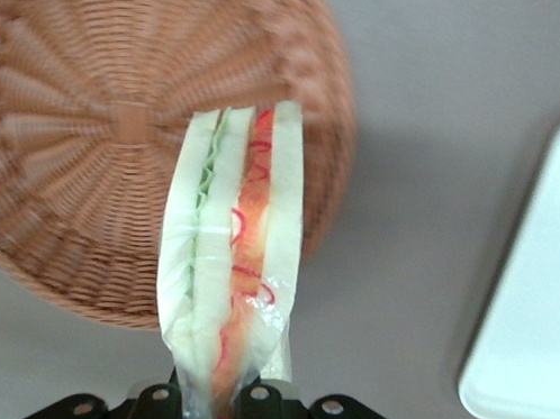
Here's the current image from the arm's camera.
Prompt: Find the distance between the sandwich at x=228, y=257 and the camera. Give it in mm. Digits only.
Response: 139

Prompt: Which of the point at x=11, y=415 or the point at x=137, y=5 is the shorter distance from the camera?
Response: point at x=137, y=5

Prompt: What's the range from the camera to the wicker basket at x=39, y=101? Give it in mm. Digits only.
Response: 309

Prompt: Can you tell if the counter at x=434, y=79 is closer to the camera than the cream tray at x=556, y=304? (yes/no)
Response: Yes.

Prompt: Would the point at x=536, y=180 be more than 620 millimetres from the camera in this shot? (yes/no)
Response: No.

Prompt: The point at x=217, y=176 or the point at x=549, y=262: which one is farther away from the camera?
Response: point at x=549, y=262

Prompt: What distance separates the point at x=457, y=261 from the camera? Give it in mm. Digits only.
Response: 337

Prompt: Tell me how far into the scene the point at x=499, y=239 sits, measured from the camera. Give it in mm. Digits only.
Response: 328

